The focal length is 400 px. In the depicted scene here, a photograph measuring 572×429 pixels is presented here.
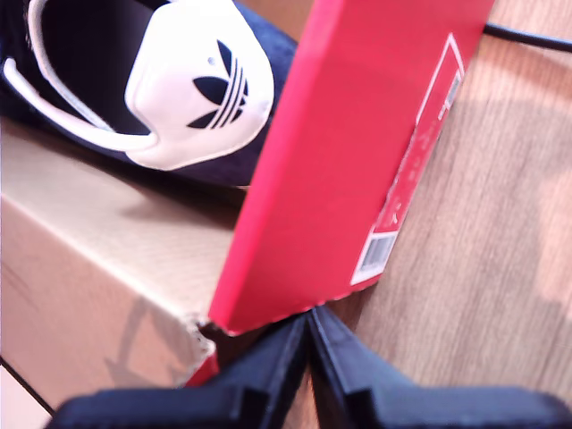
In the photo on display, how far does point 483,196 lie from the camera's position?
6.54 inches

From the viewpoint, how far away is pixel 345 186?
105 millimetres

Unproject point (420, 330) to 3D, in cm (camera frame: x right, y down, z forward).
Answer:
(5.4, 4.7, 17.7)

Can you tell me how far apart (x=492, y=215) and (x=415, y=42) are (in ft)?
0.28

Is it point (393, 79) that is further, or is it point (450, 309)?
point (450, 309)

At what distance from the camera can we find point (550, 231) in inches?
6.10

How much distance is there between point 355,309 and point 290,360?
0.10 m

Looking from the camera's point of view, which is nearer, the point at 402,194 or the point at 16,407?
the point at 402,194

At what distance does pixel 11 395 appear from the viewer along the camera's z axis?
0.897ft

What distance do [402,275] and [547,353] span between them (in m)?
0.06

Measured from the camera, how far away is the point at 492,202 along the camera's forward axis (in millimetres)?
165

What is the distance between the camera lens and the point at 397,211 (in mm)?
159

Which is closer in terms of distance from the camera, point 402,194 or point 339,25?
point 339,25

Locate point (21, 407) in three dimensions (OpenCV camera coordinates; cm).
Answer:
(-18.1, 12.3, 26.6)

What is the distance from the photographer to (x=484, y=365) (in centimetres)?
16.5

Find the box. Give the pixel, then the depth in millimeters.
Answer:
(349, 170), 103 millimeters

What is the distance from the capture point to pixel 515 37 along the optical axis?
0.16m

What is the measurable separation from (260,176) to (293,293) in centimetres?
3.8
